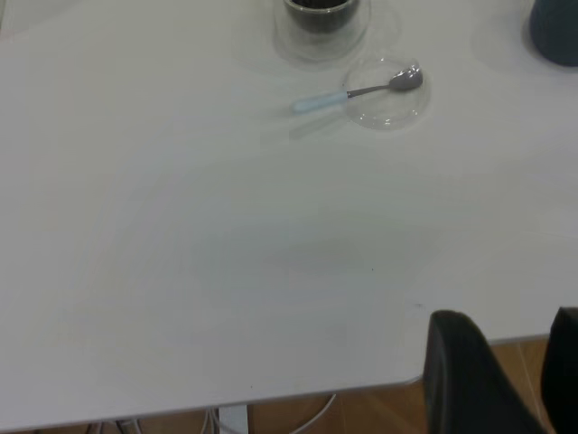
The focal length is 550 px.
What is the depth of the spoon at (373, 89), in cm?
55.4
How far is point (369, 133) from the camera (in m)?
0.542
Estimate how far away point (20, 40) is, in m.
0.633
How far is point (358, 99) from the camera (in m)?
0.561
